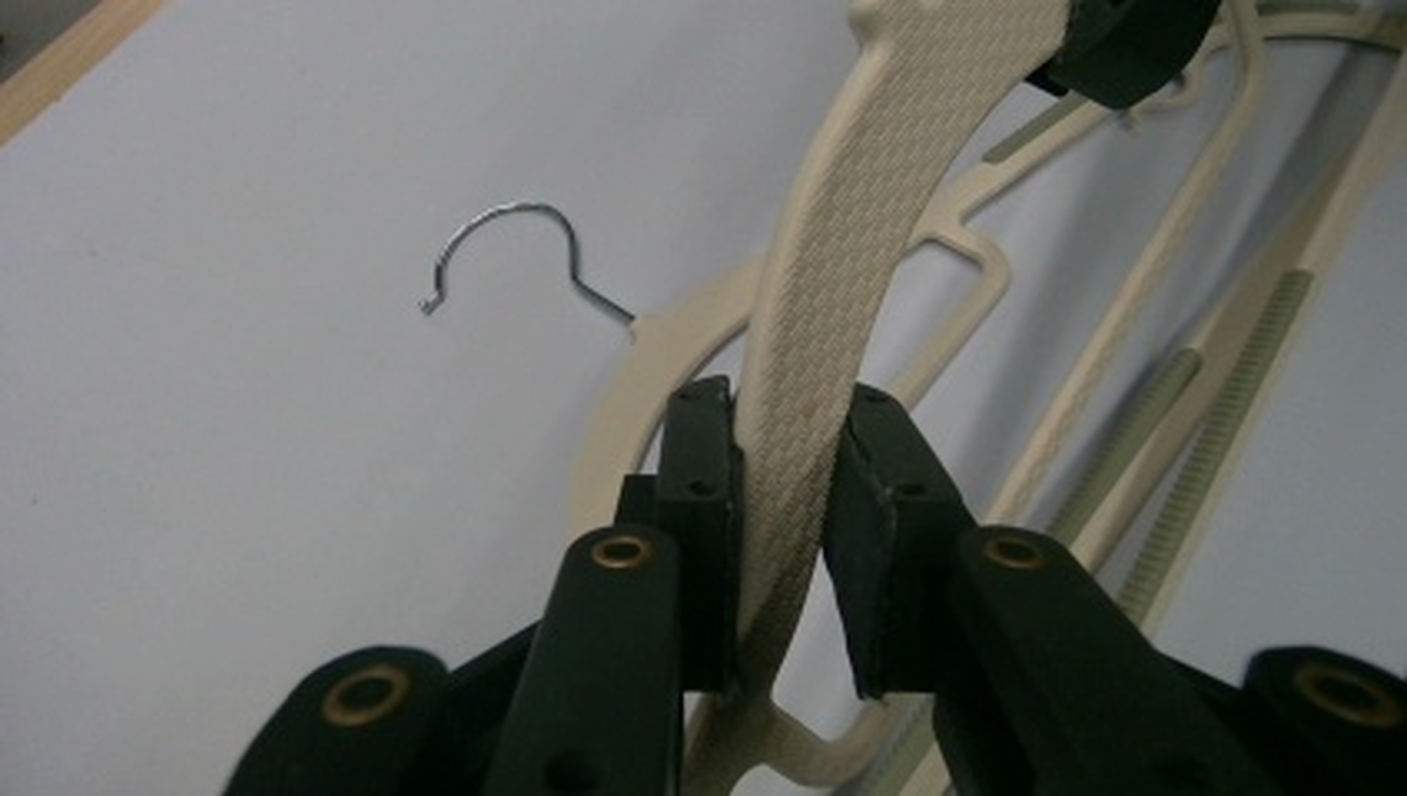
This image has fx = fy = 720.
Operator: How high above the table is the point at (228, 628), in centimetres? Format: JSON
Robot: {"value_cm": 0.0}
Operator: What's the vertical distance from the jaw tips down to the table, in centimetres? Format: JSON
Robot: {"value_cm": 6.8}
